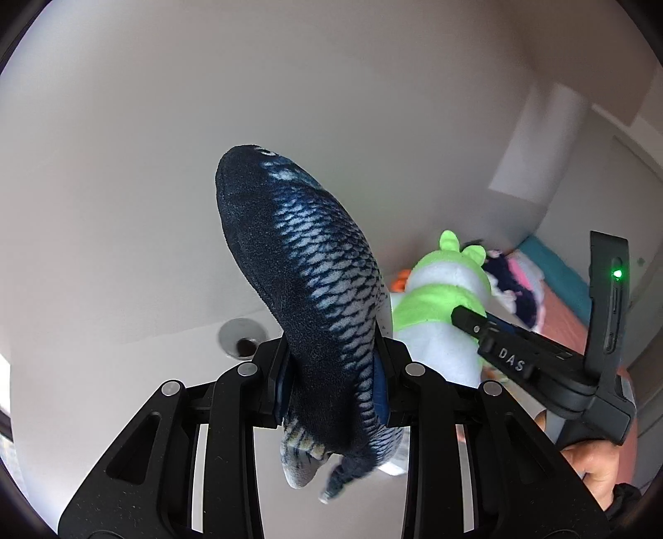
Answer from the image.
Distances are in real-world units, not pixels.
> What distance is there between the point at (299, 273) and the point at (295, 117)?
178 mm
> What's the spatial distance between the point at (365, 103) and the point at (391, 261)?
310 mm
> The point at (522, 229) to the point at (380, 88), how far?
1616 mm
> which one closer to camera, the point at (365, 103) or the point at (391, 261)?
the point at (365, 103)
> Do you think the point at (410, 195) or the point at (380, 88) is closer to the camera?
the point at (380, 88)
> Please tell me the depth of the point at (295, 117) as seen from the camera.
199 mm
